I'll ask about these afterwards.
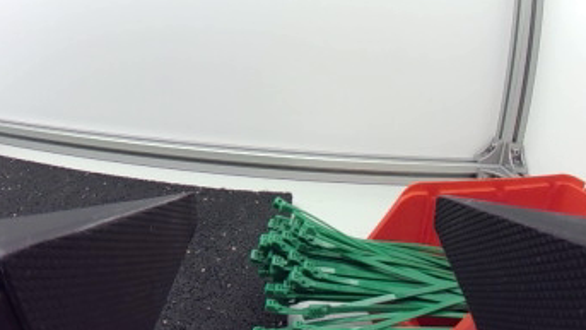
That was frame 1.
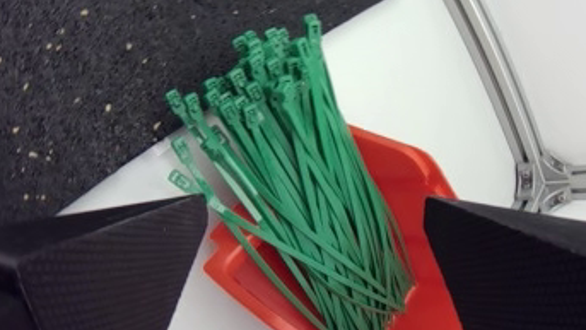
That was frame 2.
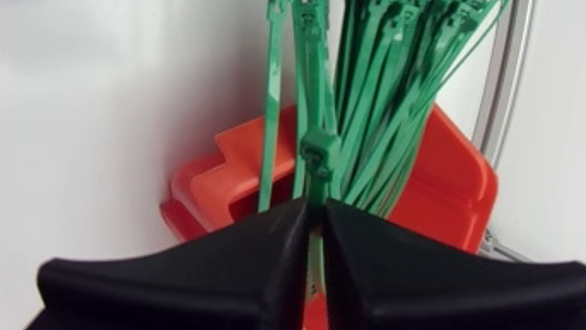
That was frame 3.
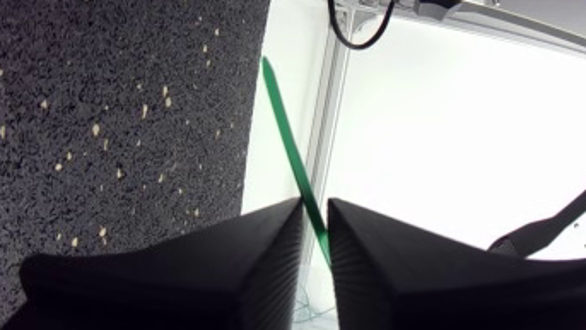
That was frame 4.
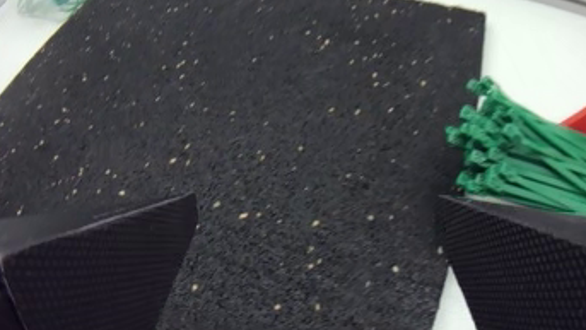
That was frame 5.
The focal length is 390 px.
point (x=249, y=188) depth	33.0 cm
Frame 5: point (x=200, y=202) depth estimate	32.8 cm
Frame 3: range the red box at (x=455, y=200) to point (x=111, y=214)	19.2 cm
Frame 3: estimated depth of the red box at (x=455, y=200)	21.4 cm
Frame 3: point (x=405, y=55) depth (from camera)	14.8 cm
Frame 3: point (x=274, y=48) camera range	13.0 cm
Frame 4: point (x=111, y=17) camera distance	15.5 cm
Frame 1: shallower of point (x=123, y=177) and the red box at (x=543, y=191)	the red box at (x=543, y=191)
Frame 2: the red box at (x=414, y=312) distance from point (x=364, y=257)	12.3 cm
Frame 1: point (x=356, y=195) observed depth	58.2 cm
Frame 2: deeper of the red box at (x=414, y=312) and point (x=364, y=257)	the red box at (x=414, y=312)
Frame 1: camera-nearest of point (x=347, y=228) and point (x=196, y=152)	point (x=347, y=228)
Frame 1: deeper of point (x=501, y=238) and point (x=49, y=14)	point (x=49, y=14)
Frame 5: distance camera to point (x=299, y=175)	33.1 cm
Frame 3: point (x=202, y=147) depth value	21.2 cm
